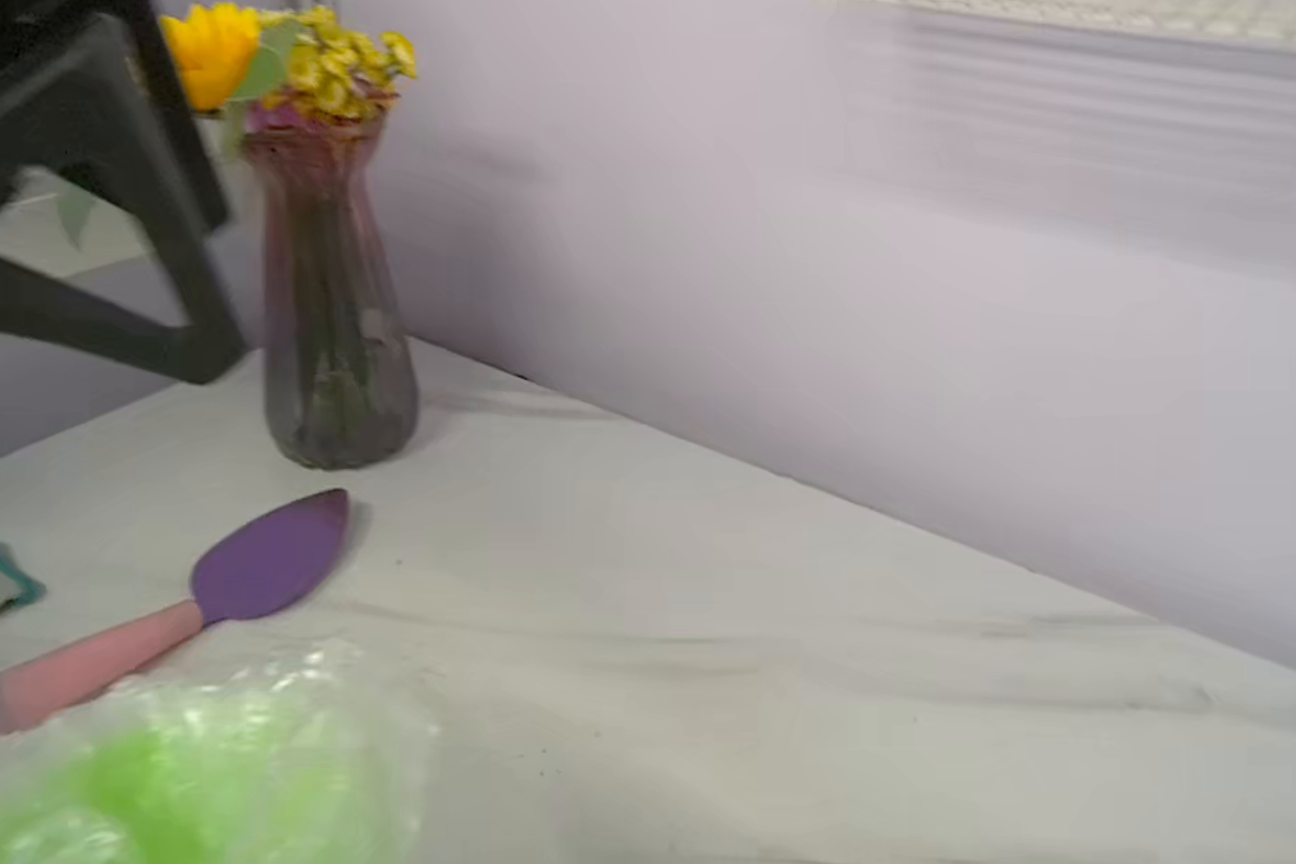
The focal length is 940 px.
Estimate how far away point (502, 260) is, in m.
0.778
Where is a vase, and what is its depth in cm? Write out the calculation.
Position in the image: (339, 386)
Opposite edges: (318, 118), (347, 467)
Apparent size = √((347 - 318)² + (467 - 118)²) = 350 px
True size ≈ 21.8 cm
Distance = focal length · true size / apparent size = 940 · 21.8 / 350 = 58.5 cm
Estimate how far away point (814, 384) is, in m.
0.651
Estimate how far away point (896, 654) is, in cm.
51.6
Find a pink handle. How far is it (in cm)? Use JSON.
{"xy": [14, 688], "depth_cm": 41.8}
